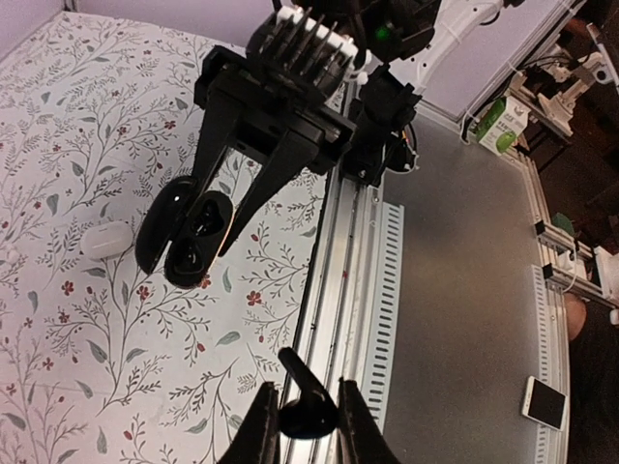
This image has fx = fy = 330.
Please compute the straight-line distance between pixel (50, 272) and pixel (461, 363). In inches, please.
Best guess: 22.3 in.
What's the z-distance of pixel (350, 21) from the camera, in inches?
The depth is 7.2 in.
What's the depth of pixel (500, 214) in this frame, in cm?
That's 60.3 cm.
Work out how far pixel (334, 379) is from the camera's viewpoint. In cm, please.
Somewhere near 36.4 cm.
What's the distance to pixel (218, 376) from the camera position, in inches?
12.9 in or so.
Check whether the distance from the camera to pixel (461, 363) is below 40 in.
Yes
